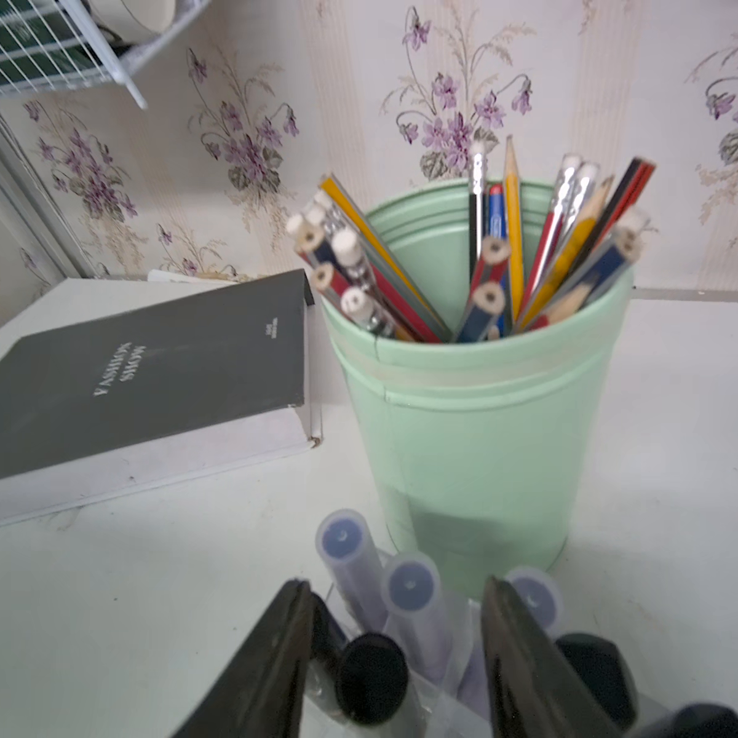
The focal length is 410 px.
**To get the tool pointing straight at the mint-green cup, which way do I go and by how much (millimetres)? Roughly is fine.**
right: 23 mm, up: 23 mm

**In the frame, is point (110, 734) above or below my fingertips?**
below

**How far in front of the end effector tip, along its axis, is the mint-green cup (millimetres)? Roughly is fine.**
37 mm

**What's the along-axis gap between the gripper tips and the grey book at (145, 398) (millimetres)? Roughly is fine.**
184 mm

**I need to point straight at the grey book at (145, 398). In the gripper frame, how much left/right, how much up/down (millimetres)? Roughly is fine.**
left: 172 mm, down: 59 mm

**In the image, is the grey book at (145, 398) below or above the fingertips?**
above

